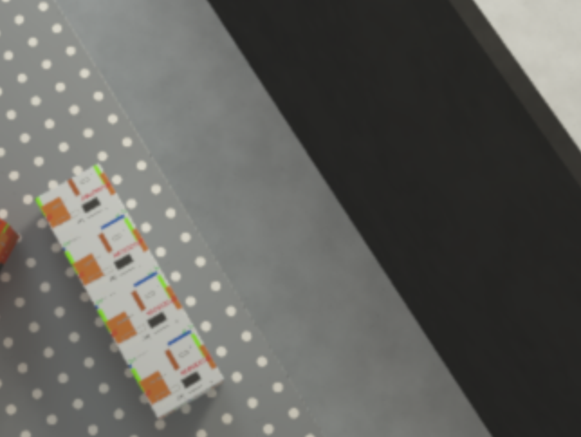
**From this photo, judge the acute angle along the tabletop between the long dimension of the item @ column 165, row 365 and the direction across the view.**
roughly 59 degrees

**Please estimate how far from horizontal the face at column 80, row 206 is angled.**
roughly 0 degrees

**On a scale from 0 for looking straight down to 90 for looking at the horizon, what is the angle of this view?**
roughly 14 degrees

